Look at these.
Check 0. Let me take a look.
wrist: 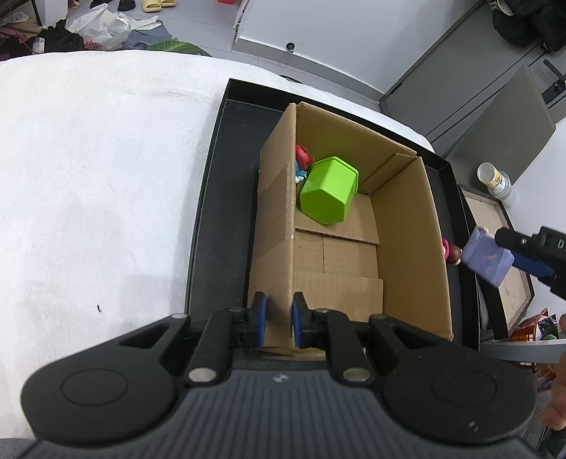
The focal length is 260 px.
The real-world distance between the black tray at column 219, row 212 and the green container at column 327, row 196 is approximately 4.1 in.
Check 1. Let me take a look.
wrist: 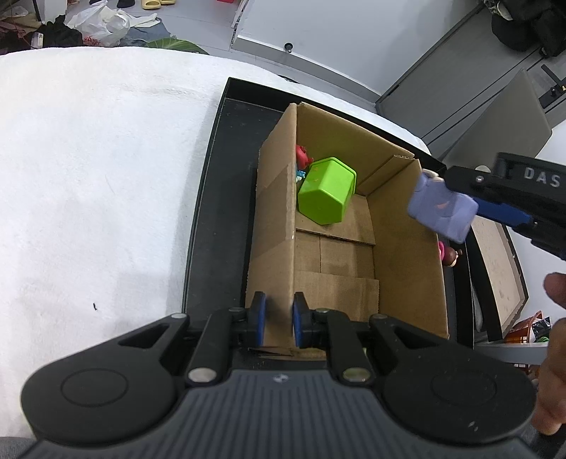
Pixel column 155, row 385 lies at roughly 2.0 in from the camera.
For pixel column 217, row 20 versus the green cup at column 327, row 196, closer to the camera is the green cup at column 327, row 196.
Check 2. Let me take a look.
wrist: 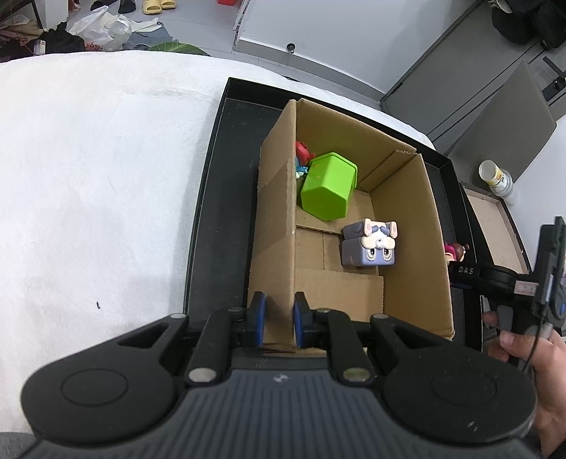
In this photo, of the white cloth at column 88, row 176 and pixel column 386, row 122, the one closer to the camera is the white cloth at column 88, row 176.
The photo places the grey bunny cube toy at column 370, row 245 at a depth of 9.6 in.
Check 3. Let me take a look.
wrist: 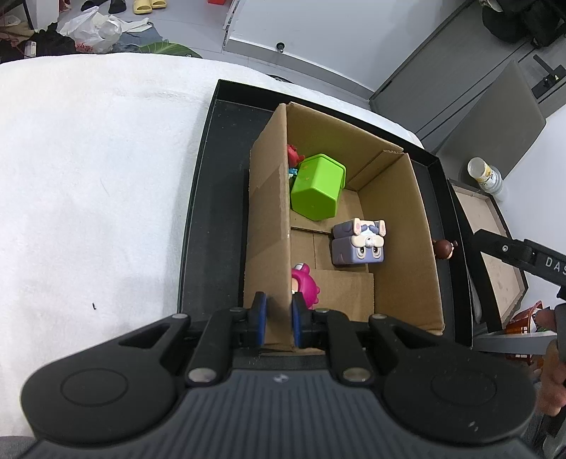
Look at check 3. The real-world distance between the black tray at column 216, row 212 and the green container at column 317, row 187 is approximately 4.0 in.
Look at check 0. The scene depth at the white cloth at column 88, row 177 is 8.3 in.
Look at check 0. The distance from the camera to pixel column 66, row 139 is 8.2 in.
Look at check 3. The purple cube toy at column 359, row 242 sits 9.9 in from the camera.
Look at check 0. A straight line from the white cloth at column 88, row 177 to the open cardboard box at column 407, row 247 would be 13.3 in long.
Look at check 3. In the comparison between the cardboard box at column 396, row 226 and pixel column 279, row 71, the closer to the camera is the cardboard box at column 396, row 226.
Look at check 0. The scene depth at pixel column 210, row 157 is 9.5 in.
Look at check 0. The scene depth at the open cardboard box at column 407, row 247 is 10.1 in.
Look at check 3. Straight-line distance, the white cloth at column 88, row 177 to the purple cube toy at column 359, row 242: 11.2 in.
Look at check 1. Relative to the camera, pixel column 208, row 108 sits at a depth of 11.5 in.
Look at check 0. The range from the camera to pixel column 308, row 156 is 10.4 in.
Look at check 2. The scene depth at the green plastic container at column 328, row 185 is 9.5 in.
